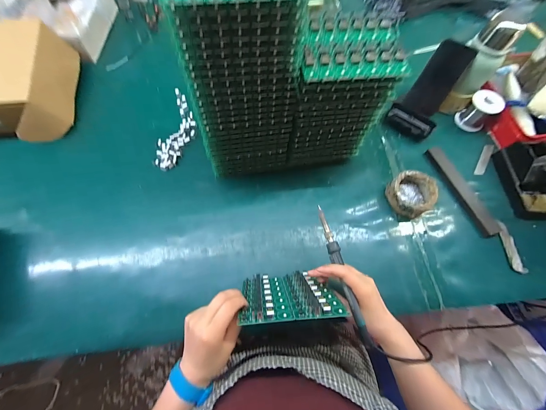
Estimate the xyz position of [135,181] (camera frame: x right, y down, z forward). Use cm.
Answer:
(-28.4, -4.8, 51.0)

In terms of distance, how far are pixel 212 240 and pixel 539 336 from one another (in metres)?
1.062

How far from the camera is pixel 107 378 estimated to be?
88.8cm

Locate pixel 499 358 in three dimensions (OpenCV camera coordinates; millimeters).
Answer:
(687, 467, 748)

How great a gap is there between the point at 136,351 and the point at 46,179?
2.489 feet

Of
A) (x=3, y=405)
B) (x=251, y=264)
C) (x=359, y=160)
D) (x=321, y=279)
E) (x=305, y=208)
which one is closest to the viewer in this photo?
(x=321, y=279)

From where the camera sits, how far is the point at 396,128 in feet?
1.888

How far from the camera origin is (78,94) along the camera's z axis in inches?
22.76

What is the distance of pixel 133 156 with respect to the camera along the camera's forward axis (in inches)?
21.56

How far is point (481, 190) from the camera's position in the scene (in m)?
0.536

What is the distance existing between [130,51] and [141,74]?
0.267ft

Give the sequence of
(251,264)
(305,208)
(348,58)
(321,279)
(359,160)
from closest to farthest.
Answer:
(348,58) < (321,279) < (251,264) < (305,208) < (359,160)

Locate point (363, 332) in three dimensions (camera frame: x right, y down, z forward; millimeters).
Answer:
(124, 174, 336)

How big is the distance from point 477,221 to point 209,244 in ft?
1.699

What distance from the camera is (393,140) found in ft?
1.867

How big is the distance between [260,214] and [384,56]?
12.50 inches

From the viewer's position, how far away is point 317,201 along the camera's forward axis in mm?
501

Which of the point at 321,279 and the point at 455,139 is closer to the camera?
the point at 321,279

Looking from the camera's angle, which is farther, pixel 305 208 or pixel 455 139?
pixel 455 139

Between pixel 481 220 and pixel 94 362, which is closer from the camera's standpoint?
pixel 481 220

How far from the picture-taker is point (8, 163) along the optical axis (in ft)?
1.664

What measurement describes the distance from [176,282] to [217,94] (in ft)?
1.017

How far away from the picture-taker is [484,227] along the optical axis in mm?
473
